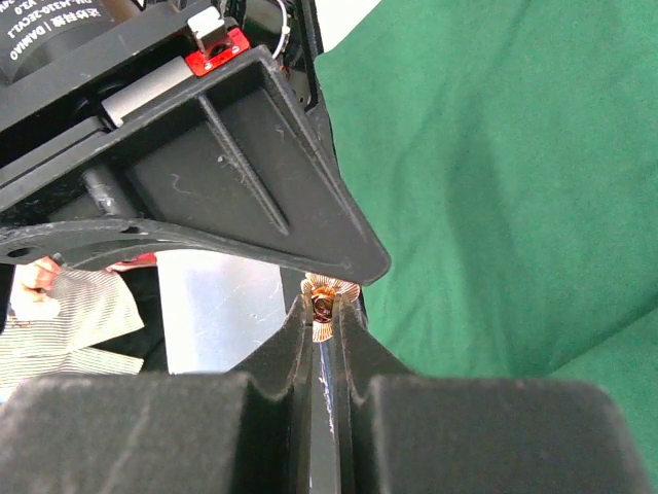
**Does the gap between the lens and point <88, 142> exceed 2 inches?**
Yes.

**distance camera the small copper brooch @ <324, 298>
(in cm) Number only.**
13.5

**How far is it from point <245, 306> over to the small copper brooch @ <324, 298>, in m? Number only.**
0.421

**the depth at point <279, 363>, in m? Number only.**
0.084

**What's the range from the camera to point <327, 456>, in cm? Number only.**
40.8

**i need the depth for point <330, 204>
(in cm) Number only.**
13.4

